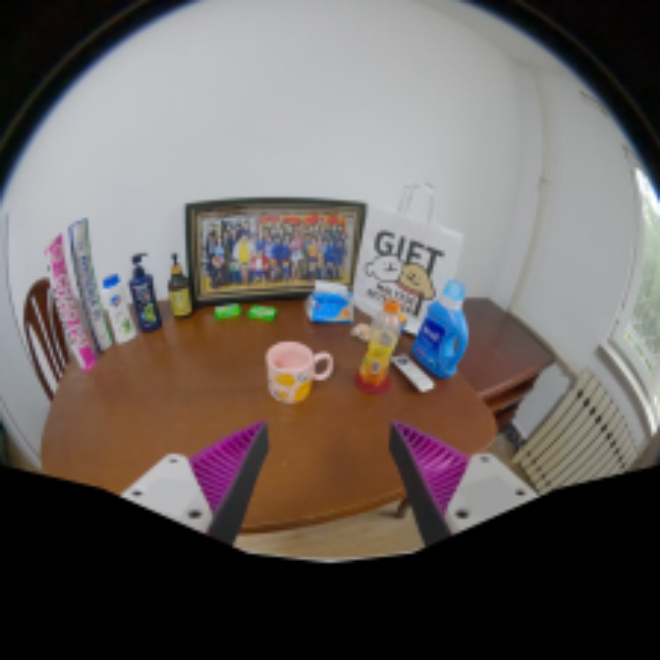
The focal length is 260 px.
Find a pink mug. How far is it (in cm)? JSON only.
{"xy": [293, 384], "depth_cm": 49.7}
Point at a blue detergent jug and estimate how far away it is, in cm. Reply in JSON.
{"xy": [440, 340], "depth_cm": 62.2}
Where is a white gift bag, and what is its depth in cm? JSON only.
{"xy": [408, 260], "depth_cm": 71.7}
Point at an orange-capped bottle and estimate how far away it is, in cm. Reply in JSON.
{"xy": [372, 375], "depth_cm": 56.6}
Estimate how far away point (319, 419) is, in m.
0.50
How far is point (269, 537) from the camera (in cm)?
81.4
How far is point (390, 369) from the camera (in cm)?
65.6
